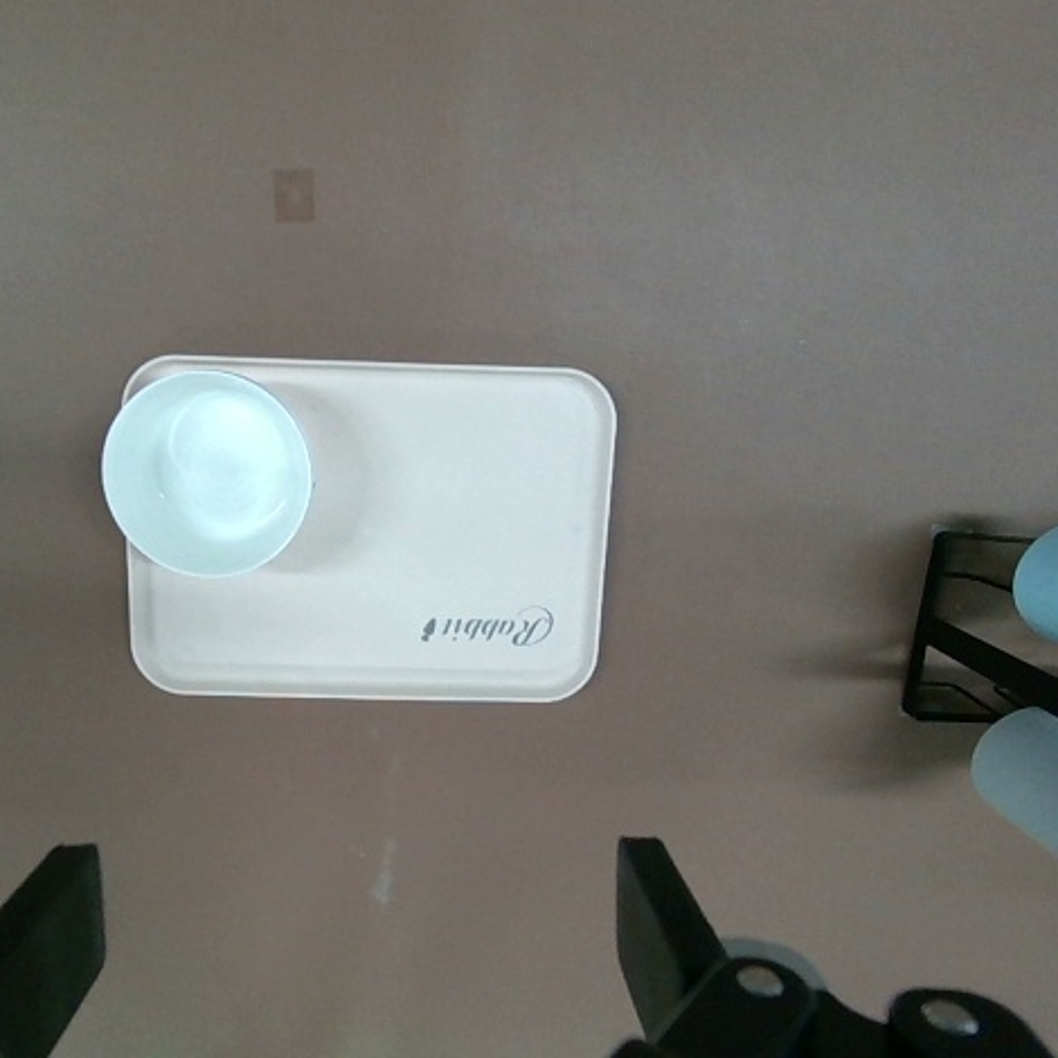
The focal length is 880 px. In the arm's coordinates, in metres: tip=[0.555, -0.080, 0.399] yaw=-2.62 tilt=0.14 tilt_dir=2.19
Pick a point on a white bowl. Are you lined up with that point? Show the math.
White bowl: at (203, 455)
Where the gripper would land: (393, 480)
Error right in the image ≈ -0.117 m
Error up in the image ≈ 0.022 m
Image right, in the arm's axes = (cos(yaw), sin(yaw)) = (cos(-2.62), sin(-2.62)) = (-0.867, -0.498)
Image up, in the arm's axes = (-sin(yaw), cos(yaw)) = (0.498, -0.867)
Move = error right × image right + error up × image up = -0.117 × (-0.867, -0.498) + 0.022 × (0.498, -0.867) = (0.112, 0.039) m
Goal = tip + move = (0.555, -0.080) + (0.112, 0.039) = (0.667, -0.041) m
Length of the move = √(0.112² + 0.039²) = 0.119 m
Lined up (within 0.02 m)? 0.119 ≥ 0.02, so no
